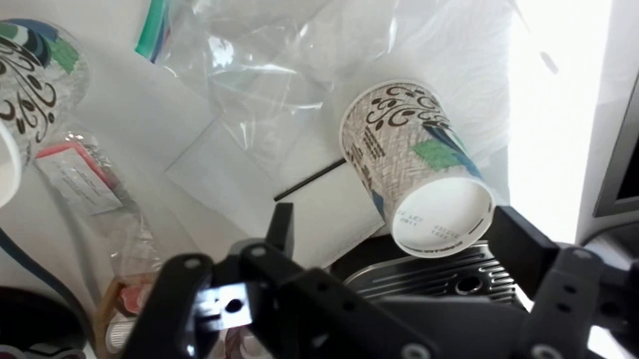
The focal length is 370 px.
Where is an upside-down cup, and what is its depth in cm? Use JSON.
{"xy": [409, 145], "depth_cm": 22.7}
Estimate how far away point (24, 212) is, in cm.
32.9
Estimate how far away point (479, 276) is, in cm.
36.1
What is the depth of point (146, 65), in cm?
26.2
